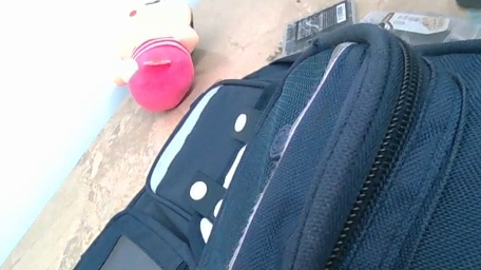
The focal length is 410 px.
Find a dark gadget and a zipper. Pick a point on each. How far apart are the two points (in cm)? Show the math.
Dark gadget: at (318, 23), depth ≈ 47.5 cm
Zipper: at (376, 173), depth ≈ 9.8 cm
Gap across the image ≈ 19.1 cm
Depth gap = 47.5 − 9.8 = 37.7 cm
Total distance = √(gap across the image² + depth gap²) = √(19.1² + 37.7²) = 42.3 cm
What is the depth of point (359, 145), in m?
0.094
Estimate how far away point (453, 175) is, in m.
0.103
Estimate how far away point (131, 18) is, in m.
0.542
